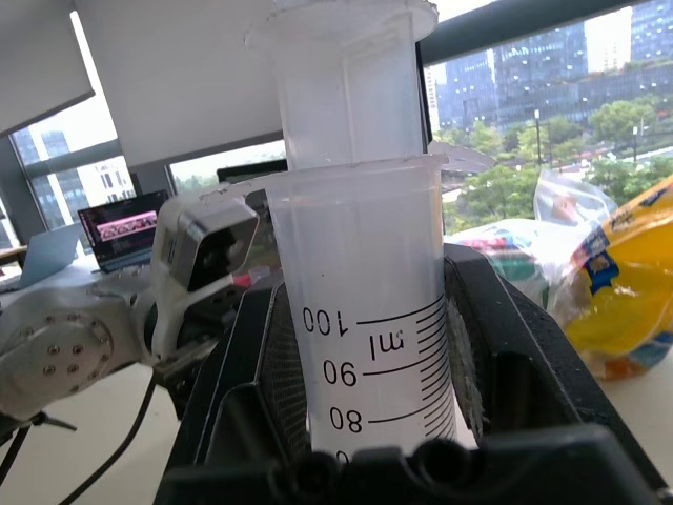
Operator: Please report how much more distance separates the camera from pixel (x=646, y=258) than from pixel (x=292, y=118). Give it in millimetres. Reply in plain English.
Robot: Looks like 206 mm.
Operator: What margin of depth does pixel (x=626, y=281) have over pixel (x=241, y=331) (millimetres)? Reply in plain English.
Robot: Roughly 227 mm farther from the camera.
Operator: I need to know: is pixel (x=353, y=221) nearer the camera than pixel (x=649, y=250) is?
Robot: Yep.
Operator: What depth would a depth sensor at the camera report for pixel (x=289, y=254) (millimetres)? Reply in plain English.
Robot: Pixel (x=289, y=254) sits about 83 mm away.
